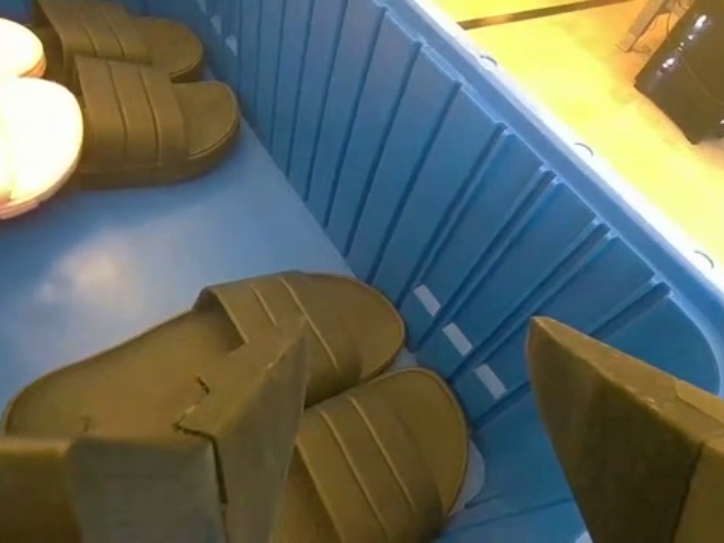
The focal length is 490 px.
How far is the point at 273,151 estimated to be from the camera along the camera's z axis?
0.420 m

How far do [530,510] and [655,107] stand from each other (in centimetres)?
273.9

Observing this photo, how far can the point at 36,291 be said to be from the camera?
1.079 feet

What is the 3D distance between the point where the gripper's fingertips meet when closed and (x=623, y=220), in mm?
124

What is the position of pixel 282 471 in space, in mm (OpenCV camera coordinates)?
(-15, 37, 91)

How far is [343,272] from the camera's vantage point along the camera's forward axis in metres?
0.378

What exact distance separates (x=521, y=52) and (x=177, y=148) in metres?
2.463

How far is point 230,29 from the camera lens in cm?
40.8

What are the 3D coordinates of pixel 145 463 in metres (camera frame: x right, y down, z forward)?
(-0.020, 0.018, 0.046)

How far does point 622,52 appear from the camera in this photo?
263.9cm

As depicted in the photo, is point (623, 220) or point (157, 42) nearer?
point (623, 220)

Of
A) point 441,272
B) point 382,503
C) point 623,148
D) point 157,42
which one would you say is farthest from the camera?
point 623,148

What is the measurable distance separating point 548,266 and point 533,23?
2.872 meters

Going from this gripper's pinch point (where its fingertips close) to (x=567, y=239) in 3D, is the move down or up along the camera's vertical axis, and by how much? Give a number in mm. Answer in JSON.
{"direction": "up", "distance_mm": 32}

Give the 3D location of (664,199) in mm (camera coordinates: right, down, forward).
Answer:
(1255, -297, 1978)

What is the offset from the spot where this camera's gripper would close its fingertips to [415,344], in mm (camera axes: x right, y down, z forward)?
(24, 32, 223)

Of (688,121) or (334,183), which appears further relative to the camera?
(688,121)

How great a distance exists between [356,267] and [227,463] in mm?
306

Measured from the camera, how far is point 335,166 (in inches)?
13.46

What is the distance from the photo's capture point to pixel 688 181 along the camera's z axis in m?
2.081

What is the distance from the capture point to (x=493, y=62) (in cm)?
22.2

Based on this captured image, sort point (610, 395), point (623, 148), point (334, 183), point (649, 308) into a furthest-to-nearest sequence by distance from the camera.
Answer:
point (623, 148)
point (334, 183)
point (649, 308)
point (610, 395)

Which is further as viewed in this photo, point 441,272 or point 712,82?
point 712,82

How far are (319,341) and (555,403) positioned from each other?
0.673 feet

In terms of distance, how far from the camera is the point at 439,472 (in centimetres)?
28.0

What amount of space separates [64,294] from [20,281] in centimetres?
3.1

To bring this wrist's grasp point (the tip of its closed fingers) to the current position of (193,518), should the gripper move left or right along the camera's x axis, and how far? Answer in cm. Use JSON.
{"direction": "left", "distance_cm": 3.2}
